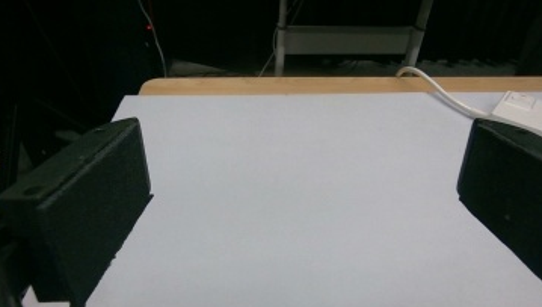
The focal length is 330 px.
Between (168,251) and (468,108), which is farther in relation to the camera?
(468,108)

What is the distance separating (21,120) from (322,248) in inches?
53.13

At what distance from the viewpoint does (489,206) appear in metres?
0.085

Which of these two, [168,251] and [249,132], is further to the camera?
[249,132]

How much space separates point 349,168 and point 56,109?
4.302 feet

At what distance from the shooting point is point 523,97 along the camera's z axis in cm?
39.8

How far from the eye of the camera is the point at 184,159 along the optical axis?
1.036 ft

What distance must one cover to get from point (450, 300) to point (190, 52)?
2.100 meters

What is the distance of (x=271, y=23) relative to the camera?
1.994 metres

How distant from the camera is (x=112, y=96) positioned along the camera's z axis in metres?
1.397

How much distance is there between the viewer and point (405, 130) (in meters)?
0.373

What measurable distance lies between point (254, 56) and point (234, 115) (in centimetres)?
181.0

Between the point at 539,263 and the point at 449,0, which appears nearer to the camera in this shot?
the point at 539,263

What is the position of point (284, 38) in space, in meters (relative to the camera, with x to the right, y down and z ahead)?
(0.073, -0.612, 1.729)

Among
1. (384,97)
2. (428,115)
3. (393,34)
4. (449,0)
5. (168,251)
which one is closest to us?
(168,251)

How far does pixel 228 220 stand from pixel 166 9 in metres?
1.993

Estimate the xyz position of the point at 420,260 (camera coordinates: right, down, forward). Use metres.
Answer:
(0.106, 0.076, 0.230)

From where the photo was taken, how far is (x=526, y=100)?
0.390 m

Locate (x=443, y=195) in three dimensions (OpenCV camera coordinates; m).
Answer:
(0.153, 0.037, 0.286)

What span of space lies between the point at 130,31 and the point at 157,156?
118.5 centimetres

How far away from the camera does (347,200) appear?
0.912 feet

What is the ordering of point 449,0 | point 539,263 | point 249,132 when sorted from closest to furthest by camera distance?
point 539,263 < point 249,132 < point 449,0

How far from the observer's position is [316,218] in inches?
10.23
